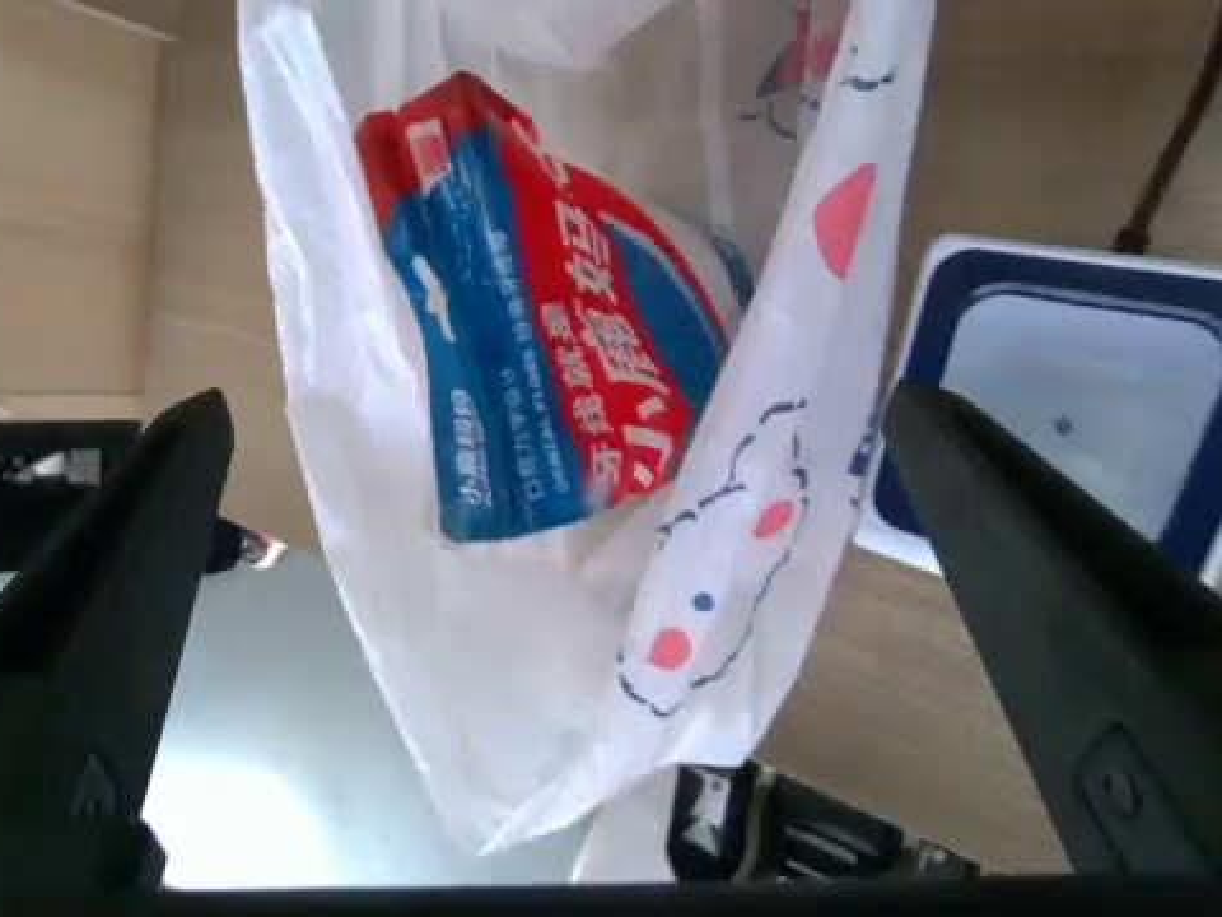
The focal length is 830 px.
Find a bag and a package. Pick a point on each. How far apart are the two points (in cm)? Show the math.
Bag: at (795, 533), depth: about 24.4 cm
Package: at (543, 304), depth: about 26.8 cm
Gap in the image plane: about 10.2 cm
Depth gap = 26.8 - 24.4 = 2.4 cm
Straight-line distance = sqrt(gap in the image plane^2 + depth gap^2) = sqrt(10.2^2 + 2.4^2) = 10.5 cm
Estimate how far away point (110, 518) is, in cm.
9.5
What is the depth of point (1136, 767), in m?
0.077
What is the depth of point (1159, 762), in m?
0.074
